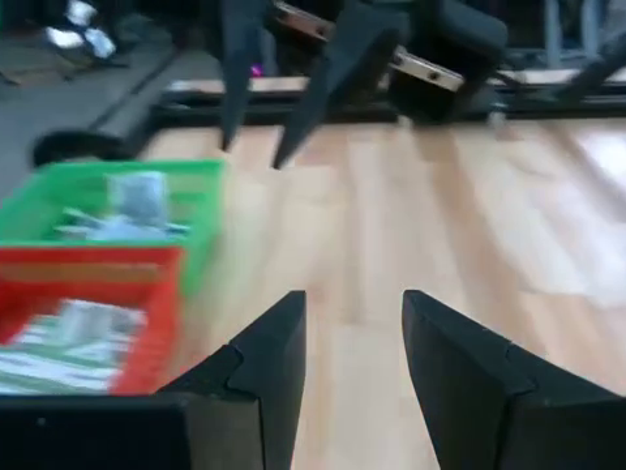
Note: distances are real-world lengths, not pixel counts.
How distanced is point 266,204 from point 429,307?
1.018 feet

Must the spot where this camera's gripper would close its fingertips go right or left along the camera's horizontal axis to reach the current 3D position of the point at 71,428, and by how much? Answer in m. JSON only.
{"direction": "left", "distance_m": 0.032}

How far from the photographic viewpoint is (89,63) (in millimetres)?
3703

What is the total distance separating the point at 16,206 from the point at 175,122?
10.55 inches

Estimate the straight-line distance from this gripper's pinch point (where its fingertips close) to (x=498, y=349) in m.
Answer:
0.04

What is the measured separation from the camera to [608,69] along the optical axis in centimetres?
47.1

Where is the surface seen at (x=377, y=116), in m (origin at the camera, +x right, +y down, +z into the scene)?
(0.080, -0.146, 0.522)

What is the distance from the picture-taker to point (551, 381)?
0.200 feet

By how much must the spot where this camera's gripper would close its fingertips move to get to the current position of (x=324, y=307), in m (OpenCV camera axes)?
(-0.004, 0.029, 0.177)

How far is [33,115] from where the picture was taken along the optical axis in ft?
9.89

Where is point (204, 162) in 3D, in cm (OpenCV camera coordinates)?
(-8.7, -5.8, 34.0)

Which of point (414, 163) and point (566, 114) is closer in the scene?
point (414, 163)

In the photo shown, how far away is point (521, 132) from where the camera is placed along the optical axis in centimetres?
48.0

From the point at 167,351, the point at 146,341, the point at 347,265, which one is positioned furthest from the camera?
the point at 347,265

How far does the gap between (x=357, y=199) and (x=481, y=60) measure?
0.20 m

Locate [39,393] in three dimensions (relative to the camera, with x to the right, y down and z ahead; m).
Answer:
(-0.141, 0.082, 0.216)

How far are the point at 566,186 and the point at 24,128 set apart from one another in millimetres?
3323

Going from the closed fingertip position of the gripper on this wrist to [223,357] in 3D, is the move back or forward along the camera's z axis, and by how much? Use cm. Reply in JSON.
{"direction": "back", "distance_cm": 4.0}

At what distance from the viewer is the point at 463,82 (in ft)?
0.68

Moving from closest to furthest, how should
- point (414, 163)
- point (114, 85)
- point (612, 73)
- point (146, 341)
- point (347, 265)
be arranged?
point (146, 341), point (347, 265), point (414, 163), point (612, 73), point (114, 85)

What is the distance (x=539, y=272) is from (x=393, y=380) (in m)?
0.14

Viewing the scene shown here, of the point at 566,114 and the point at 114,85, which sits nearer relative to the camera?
the point at 566,114

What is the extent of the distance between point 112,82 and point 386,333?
3851mm

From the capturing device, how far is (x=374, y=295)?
29.3cm

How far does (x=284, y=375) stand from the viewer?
75 millimetres

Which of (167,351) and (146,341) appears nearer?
(146,341)

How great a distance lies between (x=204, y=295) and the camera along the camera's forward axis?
302 millimetres
